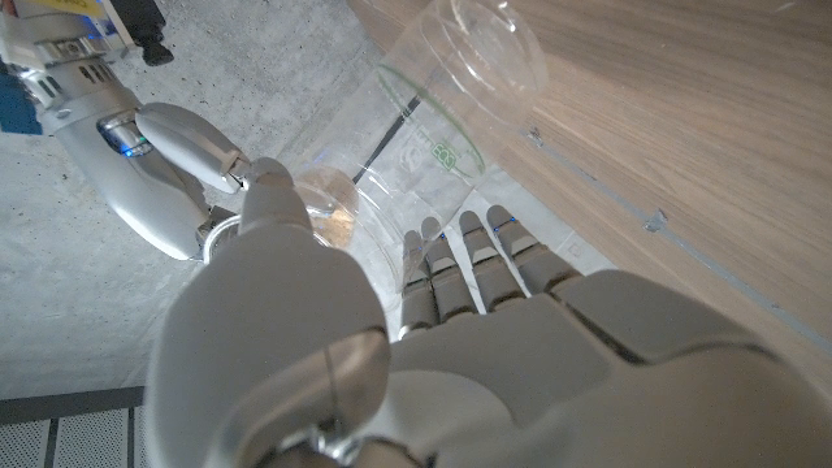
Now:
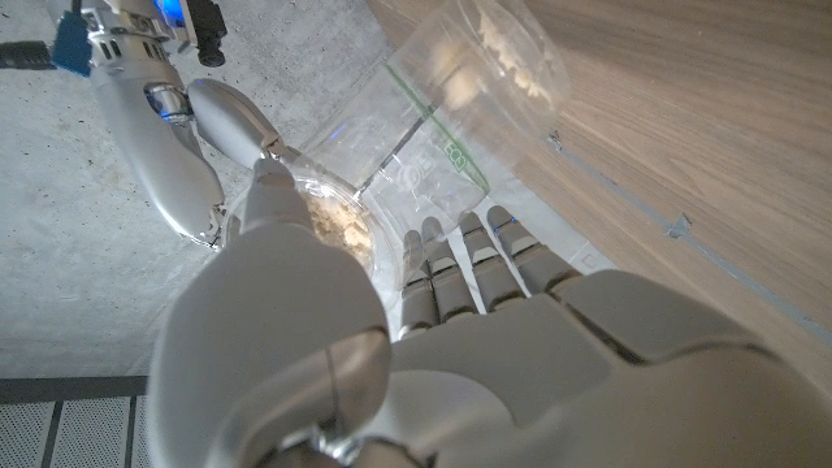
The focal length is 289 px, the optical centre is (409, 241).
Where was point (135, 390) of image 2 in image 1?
[132, 402]
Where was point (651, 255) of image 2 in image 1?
[633, 245]
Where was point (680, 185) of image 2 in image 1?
[654, 183]
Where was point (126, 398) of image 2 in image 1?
[124, 410]
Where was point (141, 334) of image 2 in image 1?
[133, 346]
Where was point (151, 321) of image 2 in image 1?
[143, 332]
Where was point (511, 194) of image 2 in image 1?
[498, 186]
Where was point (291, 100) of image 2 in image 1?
[272, 101]
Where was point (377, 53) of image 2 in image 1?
[357, 48]
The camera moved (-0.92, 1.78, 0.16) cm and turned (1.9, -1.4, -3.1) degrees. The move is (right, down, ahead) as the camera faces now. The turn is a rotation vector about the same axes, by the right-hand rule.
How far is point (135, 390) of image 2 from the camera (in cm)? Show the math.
Match in image 1: (132, 402)
Lens distortion: small, but non-square pixels can throw off triangulation
Depth by eye ≈ 115.8 cm
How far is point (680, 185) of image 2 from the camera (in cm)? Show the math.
Match in image 1: (654, 183)
Lens distortion: small
Without the rotation = (654, 183) rotated by (-1.9, 1.4, 3.1) degrees = (668, 205)
Disparity in y = 205 - 185 = 20 px
Pixels from centre = 205 - 241 = -36 px
Depth = (focal length × move down - pixels from centre × move ahead) / disparity = (289 × 1.78 - (-36) × 0.16) / 20 = (514.42 - (-5.76)) / 20 = 520.18 / 20 = 26.0 cm
